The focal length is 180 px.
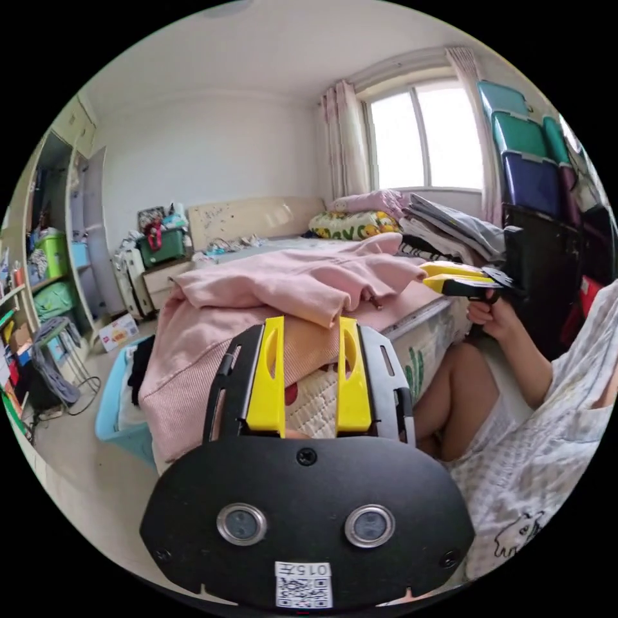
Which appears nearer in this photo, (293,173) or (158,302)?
(158,302)

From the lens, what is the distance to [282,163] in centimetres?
230.7

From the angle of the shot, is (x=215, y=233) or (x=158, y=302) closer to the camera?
(x=158, y=302)

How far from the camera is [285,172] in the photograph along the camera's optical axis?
239.7cm

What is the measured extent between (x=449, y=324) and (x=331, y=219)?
204.3cm

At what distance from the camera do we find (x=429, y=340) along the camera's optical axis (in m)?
0.320

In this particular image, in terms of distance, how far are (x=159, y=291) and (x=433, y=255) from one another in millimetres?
2358

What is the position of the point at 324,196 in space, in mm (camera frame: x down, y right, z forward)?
(-2084, 249, 2780)

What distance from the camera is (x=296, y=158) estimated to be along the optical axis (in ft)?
7.777

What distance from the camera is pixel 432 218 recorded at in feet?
1.995

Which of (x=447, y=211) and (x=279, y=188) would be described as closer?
(x=447, y=211)

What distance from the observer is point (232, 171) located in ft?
6.544

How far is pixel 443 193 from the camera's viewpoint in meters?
1.391

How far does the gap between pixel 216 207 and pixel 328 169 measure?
185.4cm

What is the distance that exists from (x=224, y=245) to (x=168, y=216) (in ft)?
3.034

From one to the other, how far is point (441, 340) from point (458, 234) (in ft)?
1.572

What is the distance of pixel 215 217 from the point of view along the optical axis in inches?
82.57

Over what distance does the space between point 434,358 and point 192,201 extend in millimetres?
2966

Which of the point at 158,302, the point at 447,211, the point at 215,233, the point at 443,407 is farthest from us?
the point at 215,233

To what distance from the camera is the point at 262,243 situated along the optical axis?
1977 mm

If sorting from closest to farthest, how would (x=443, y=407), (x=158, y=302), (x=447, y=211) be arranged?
(x=443, y=407)
(x=447, y=211)
(x=158, y=302)

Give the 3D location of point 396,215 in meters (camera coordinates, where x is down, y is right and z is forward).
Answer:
(-1.114, 0.963, 1.720)

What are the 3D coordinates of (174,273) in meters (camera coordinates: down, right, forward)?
(-0.453, -1.473, 1.600)
